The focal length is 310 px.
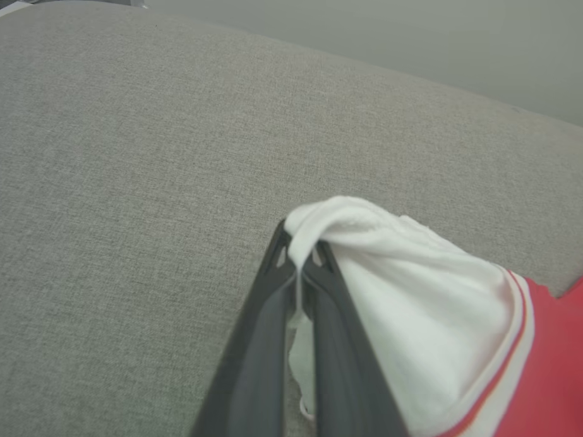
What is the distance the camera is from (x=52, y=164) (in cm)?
19.3

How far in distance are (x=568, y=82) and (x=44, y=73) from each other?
0.815 metres

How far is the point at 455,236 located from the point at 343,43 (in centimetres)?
51.0

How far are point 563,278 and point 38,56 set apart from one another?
467 mm

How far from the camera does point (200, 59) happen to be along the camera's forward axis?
0.295m

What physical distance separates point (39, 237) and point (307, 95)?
237 millimetres

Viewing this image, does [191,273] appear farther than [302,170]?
No

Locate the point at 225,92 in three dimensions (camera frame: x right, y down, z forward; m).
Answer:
(-0.058, -0.113, 0.269)

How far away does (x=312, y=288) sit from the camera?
0.079 metres

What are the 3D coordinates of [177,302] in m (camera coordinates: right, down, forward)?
(-0.061, 0.044, 0.163)

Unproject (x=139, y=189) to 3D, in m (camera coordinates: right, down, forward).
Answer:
(-0.097, -0.019, 0.194)

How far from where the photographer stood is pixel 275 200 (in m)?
0.209

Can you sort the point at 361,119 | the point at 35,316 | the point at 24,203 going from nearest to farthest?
the point at 35,316
the point at 24,203
the point at 361,119

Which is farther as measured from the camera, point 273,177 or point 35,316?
point 273,177

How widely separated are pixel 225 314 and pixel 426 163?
20.5 centimetres

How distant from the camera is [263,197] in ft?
0.685

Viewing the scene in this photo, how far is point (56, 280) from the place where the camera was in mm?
157

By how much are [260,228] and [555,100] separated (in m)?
0.719

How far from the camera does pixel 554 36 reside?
20.09 inches

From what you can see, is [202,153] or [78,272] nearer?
[78,272]

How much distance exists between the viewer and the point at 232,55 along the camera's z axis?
1.027 ft

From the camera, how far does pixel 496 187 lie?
0.264m

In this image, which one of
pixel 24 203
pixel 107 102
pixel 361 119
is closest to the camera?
pixel 24 203
